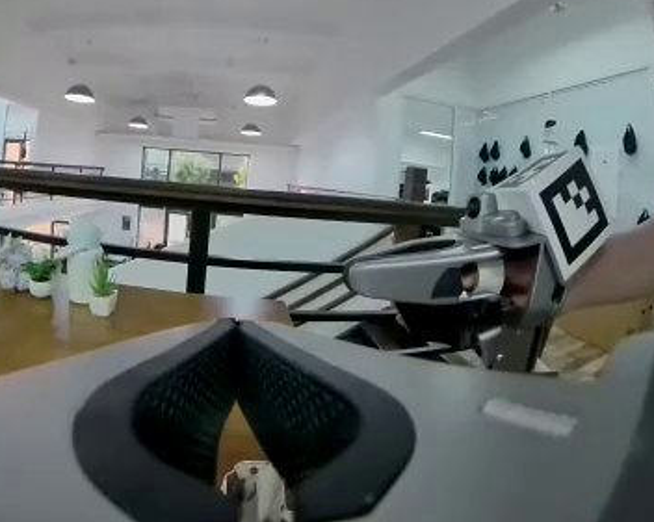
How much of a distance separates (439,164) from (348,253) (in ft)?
7.665

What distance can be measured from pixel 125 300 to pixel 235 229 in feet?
5.412

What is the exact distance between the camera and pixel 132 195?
0.663m

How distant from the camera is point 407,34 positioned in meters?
2.167

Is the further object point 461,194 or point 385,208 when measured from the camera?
point 461,194

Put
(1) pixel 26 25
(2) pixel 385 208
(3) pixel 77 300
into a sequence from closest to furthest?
(3) pixel 77 300 → (2) pixel 385 208 → (1) pixel 26 25

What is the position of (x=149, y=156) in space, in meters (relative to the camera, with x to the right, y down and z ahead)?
(-3.495, -2.007, 4.560)

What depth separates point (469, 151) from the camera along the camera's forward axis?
384.5 centimetres

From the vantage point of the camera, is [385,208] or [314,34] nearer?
[385,208]

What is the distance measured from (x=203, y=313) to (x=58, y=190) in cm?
61.8

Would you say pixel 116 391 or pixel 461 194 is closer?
pixel 116 391

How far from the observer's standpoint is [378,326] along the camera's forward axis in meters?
2.555

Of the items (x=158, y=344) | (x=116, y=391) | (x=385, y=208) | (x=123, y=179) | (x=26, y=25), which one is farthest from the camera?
(x=26, y=25)

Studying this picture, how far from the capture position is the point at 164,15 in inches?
95.23

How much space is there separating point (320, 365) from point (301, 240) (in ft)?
7.473

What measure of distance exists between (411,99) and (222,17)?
289.2 cm

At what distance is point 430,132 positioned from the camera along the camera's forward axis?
3.738m

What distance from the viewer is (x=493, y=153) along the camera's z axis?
3.651 meters

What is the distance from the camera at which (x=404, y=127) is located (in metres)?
3.605

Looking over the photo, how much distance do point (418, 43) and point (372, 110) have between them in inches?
46.40

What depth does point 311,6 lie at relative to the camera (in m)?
2.748

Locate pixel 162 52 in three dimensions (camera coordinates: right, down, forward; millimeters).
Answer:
(-2512, -3363, 3169)

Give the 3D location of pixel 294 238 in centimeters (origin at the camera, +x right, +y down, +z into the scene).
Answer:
(-26.0, -17.8, 232.7)
